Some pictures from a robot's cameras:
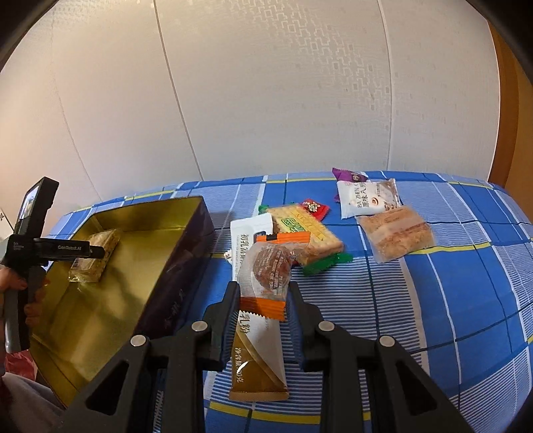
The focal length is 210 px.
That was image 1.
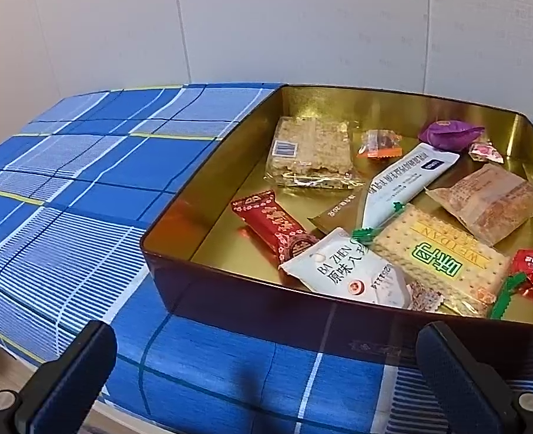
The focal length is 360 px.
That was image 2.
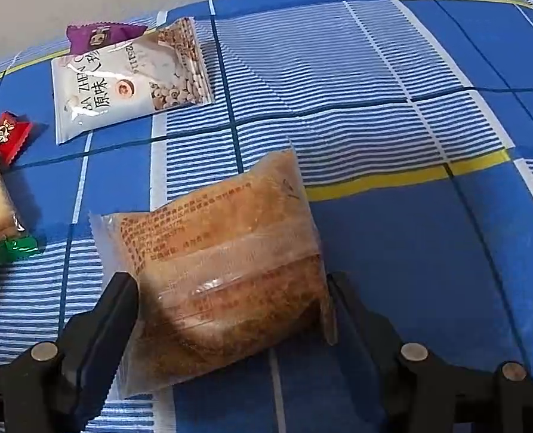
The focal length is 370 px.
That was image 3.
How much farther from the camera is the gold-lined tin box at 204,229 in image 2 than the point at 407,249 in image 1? 9.3 cm
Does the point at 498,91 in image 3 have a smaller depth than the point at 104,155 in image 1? yes
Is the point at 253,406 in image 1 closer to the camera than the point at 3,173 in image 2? yes
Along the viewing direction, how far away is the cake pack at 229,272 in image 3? about 11.0 cm
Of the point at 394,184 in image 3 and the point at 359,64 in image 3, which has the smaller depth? the point at 394,184 in image 3
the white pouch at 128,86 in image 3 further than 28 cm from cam no
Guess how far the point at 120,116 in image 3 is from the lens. about 17.4 cm
